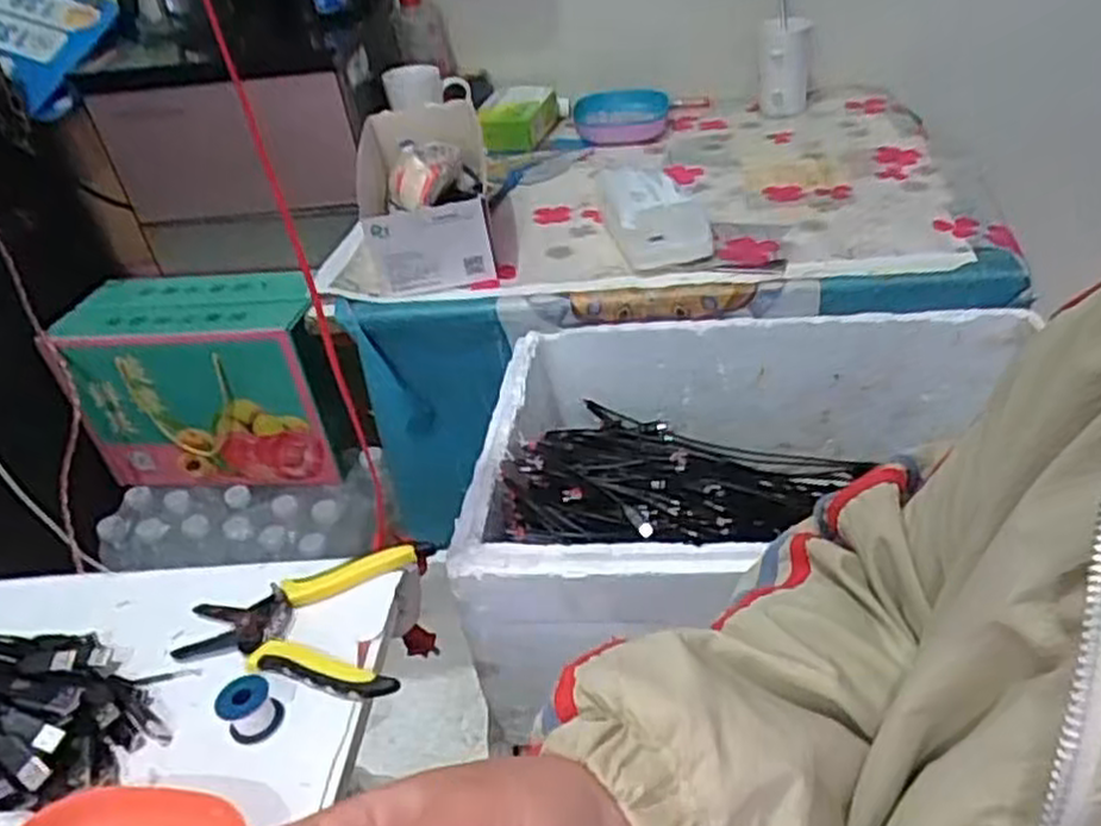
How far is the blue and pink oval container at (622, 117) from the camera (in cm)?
124.9
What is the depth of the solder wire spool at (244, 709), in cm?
50.3
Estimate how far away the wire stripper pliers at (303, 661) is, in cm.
56.0
